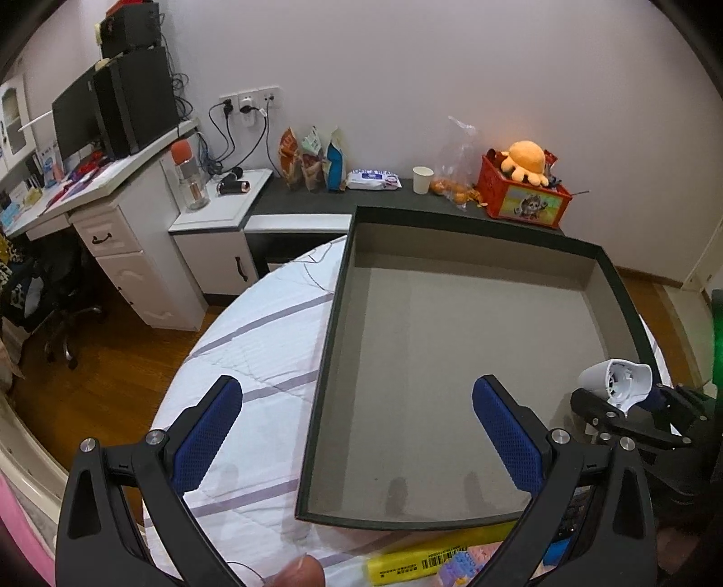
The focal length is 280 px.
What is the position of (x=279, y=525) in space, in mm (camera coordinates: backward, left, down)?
(-128, 48, 146)

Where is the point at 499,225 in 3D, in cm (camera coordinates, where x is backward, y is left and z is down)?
(-23.1, -13.6, -6.8)

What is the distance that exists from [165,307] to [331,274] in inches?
38.92

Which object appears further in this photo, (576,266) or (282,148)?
(282,148)

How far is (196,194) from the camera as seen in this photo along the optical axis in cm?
82.9

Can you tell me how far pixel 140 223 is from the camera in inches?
25.93

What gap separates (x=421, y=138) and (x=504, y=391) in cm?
103.9

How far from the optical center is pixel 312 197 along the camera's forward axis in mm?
939

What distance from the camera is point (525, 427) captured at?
69 millimetres

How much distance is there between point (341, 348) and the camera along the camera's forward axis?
0.691 ft

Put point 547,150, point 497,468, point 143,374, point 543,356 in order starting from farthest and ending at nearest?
point 143,374
point 547,150
point 543,356
point 497,468

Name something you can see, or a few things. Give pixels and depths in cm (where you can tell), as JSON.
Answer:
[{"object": "white desk", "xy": [113, 216]}, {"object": "paper cup", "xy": [422, 180], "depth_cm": 92.0}, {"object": "pastel block toy", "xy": [465, 564]}, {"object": "orange plush", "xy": [525, 160], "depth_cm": 74.0}, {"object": "large shallow box", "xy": [457, 352], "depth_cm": 20.9}, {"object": "yellow bar", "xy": [429, 561]}]

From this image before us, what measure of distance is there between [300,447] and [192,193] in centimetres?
96.4

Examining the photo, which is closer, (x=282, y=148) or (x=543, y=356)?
(x=543, y=356)

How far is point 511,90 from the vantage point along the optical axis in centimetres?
68.0

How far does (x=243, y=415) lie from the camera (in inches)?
6.94

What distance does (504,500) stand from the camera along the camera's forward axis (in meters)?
0.132

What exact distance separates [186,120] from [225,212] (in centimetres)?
49.2
